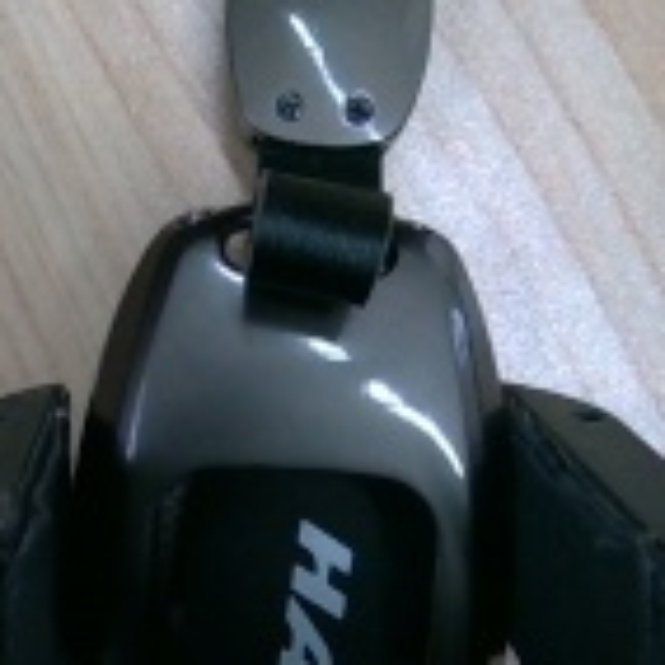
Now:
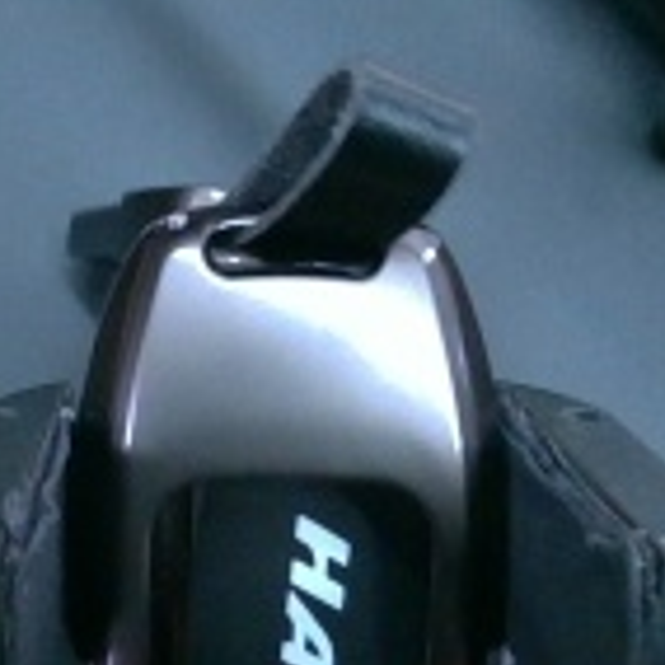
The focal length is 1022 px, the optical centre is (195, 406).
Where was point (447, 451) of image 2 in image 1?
moved
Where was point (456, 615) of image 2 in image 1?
on the gripper
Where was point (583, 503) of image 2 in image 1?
on the gripper
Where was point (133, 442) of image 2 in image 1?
moved
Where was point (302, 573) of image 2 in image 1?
moved
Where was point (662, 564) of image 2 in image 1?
on the gripper
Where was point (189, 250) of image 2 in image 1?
moved
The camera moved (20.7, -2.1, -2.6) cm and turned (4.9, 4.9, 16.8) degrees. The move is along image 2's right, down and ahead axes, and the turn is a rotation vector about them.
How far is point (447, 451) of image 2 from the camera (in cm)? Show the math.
Match in image 1: it moved, so can't triangulate
Depth by eye: about 8.1 cm
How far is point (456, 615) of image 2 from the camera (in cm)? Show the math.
Match in image 1: it moves with the camera, so can't triangulate
Depth by eye: about 8.2 cm
